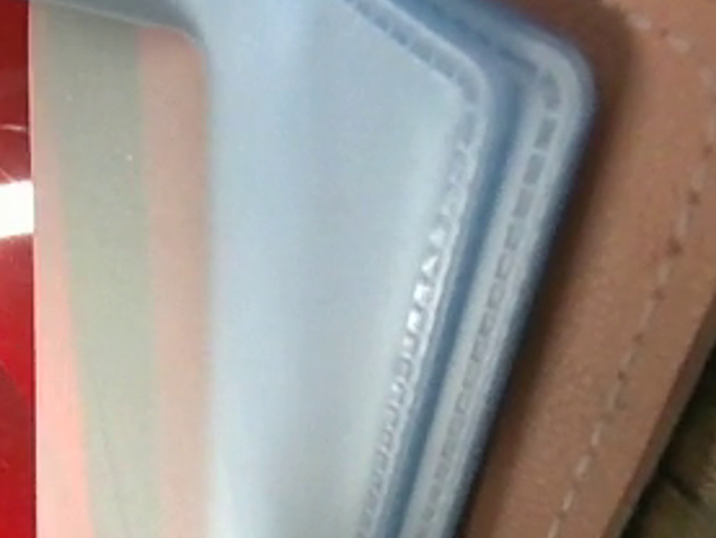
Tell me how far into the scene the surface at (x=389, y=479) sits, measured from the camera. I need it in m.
The depth is 0.07 meters.

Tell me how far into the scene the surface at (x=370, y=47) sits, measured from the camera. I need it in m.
The depth is 0.07 meters.

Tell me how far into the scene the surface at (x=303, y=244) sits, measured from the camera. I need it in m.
The depth is 0.08 meters.

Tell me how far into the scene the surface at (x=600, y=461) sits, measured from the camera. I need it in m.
The depth is 0.07 meters.

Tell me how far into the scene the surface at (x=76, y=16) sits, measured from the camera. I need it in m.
The depth is 0.09 meters.

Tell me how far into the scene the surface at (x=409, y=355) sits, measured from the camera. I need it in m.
The depth is 0.07 meters.

